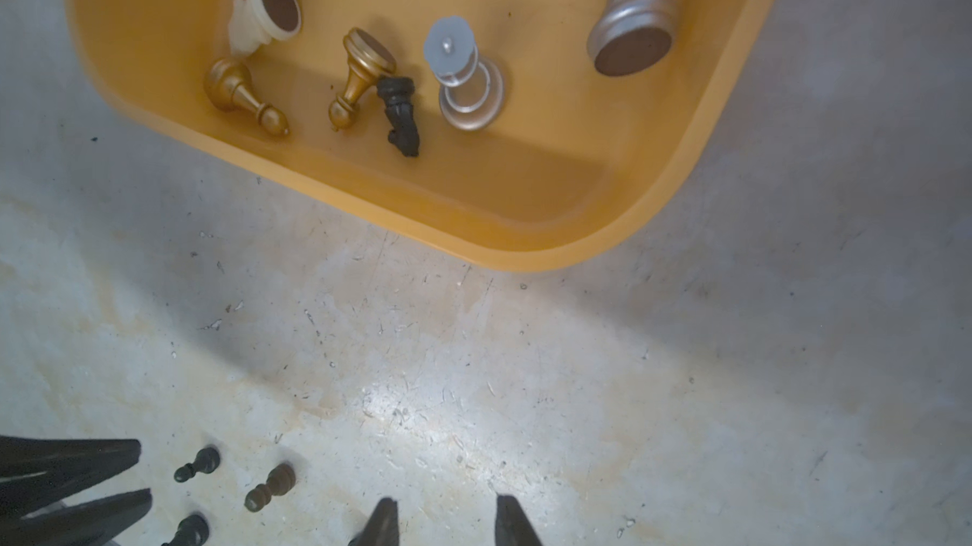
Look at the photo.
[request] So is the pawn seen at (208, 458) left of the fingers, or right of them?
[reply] Left.
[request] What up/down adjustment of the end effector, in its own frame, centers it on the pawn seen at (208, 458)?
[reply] Move 4.1 in down.
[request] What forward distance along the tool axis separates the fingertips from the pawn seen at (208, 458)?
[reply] 3.9 in along the approach axis.
